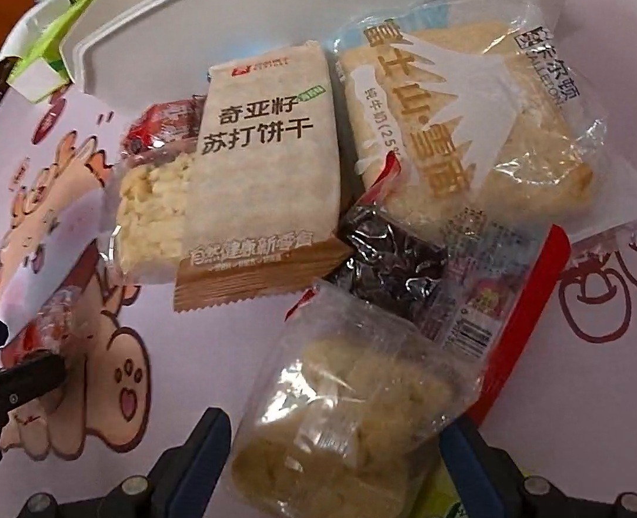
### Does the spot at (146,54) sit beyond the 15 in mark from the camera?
no

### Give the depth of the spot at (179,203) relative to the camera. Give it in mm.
148 mm

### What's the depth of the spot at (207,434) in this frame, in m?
0.086 m

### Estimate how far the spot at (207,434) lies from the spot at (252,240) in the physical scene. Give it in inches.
2.5 in

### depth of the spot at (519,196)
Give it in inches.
4.6 in

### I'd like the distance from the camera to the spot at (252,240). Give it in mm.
119 mm

